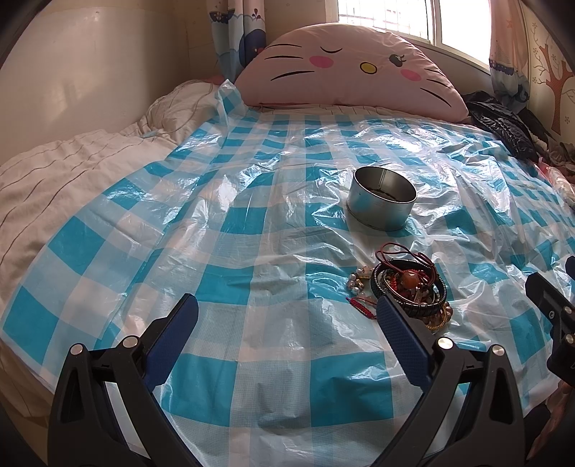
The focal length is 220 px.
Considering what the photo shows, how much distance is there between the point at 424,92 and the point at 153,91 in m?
1.155

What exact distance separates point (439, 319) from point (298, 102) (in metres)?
0.908

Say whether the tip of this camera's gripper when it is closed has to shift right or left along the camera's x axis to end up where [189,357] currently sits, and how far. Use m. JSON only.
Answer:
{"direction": "left", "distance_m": 0.077}

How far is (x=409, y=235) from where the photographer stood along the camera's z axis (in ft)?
0.889

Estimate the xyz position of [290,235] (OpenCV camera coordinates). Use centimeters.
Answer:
(0.6, 0.1, 27.1)

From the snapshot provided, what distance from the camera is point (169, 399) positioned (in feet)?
0.380

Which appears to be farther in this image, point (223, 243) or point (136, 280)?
point (223, 243)

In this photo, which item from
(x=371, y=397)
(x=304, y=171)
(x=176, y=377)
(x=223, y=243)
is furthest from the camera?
(x=304, y=171)

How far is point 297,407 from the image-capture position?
4.53 inches

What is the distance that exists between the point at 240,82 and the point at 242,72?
73 millimetres

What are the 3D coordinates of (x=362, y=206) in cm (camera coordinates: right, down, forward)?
(10.0, -3.7, 27.8)

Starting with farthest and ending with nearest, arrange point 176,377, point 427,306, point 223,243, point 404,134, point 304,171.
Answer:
point 404,134 > point 304,171 > point 223,243 > point 427,306 > point 176,377

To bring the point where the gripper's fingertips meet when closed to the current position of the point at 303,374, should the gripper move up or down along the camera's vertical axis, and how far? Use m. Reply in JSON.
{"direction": "down", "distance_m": 0.064}

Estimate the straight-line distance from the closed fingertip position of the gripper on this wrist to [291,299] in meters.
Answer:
0.068

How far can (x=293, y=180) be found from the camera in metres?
0.363

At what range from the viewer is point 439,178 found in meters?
0.354

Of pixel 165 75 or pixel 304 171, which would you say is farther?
pixel 165 75

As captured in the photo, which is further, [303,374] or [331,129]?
[331,129]

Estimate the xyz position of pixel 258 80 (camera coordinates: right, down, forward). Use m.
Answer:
(-0.109, -0.621, 0.734)

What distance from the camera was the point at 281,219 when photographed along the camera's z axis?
11.66 inches

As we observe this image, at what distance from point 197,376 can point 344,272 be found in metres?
0.173

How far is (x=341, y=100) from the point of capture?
0.782 metres

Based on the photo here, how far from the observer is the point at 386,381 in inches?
4.52

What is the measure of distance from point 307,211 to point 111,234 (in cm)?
25.6

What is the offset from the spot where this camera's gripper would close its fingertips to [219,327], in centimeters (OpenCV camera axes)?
(-5.7, 4.6, 4.5)

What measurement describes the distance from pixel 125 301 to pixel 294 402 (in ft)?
0.564

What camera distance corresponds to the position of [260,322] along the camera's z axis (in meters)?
0.179
